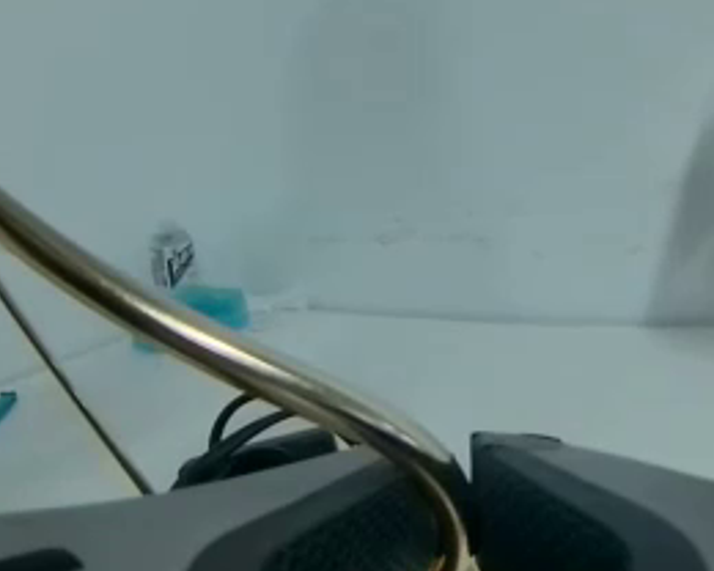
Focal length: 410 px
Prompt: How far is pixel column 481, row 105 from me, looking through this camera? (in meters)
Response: 0.493 m

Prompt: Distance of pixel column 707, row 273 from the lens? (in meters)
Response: 0.399 m

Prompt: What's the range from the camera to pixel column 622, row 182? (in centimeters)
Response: 42.8 cm

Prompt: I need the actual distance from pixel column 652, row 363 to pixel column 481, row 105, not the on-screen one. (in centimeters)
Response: 38.3 cm

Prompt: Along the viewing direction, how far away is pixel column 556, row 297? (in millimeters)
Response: 510 mm

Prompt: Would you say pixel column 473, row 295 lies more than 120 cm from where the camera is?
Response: no

